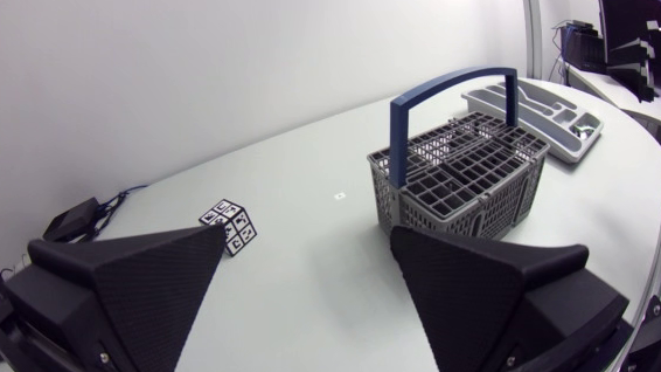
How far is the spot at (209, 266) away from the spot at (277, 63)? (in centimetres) It comes to 70.0cm.
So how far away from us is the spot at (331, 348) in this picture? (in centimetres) It's roughly 25.5cm from the lens.
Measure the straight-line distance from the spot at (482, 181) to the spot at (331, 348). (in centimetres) Just about 24.0cm.
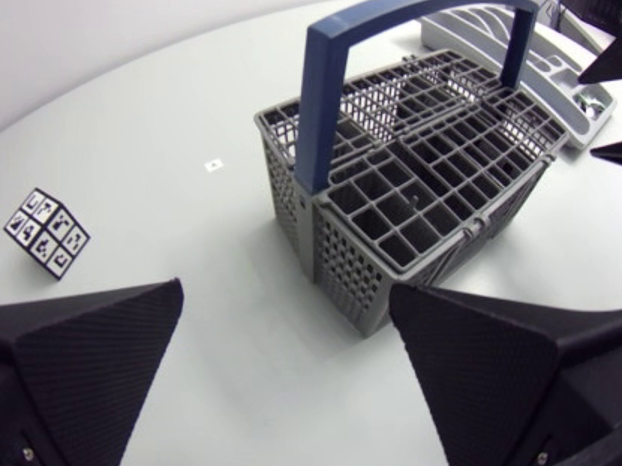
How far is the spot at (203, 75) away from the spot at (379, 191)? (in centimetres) It comes to 40.9cm.
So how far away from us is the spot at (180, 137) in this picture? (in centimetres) It's roughly 38.7cm from the lens.
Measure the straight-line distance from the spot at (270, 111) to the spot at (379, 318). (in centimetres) Just about 15.7cm.
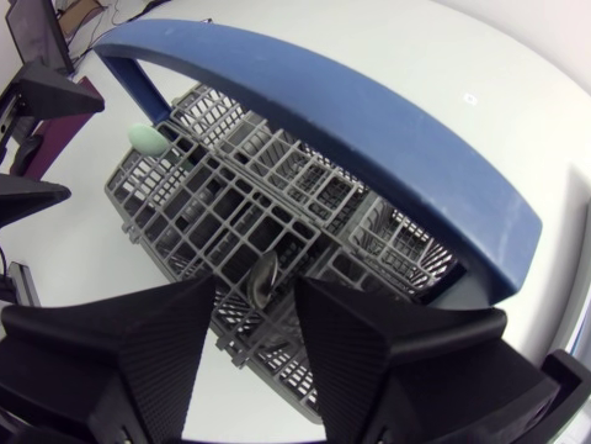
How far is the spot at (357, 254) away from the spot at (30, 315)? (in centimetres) It comes to 13.7cm.
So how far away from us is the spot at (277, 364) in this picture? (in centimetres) It's roughly 12.4cm from the lens.
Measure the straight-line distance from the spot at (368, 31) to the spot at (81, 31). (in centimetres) Just about 126.1cm.
